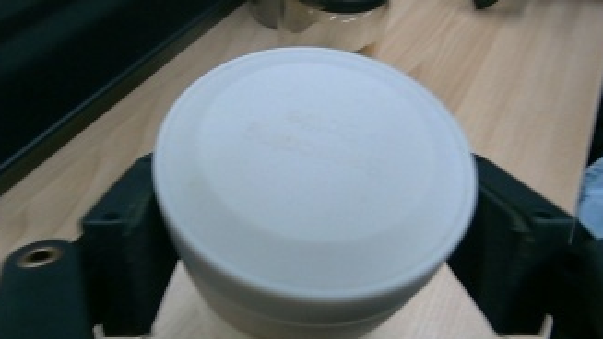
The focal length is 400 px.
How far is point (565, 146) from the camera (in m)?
0.257
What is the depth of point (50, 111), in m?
0.251
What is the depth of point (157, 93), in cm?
28.6
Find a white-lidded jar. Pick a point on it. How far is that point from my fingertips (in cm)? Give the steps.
Where the fingertips would meet: pixel (313, 196), depth ≈ 11.2 cm
White-lidded jar: pixel (316, 181), depth ≈ 8.0 cm
Ahead = object depth − fingertip depth = 8.0 − 11.2 = -3.2 cm
Right of the fingertips ≈ -0.2 cm
Down from the fingertips ≈ -0.5 cm
Total distance = √(ahead² + right² + down²) = √((-3.2)² + (-0.2)² + (-0.5)²) = 3.2 cm
